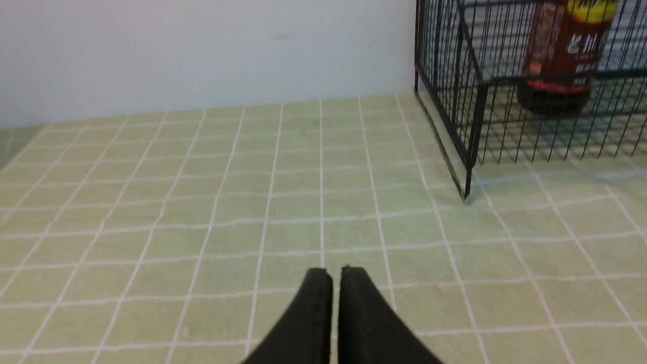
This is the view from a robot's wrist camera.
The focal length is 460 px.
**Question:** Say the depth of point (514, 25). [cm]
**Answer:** ~54.2 cm

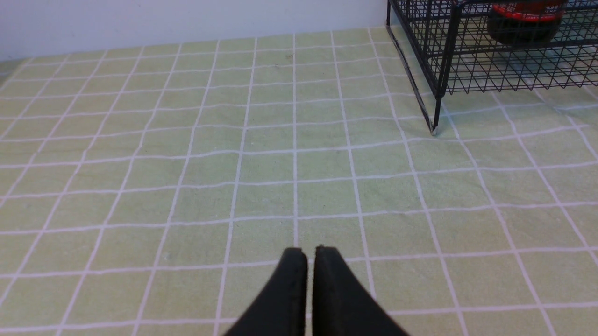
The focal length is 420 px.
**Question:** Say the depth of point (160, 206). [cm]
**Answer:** ~32.5 cm

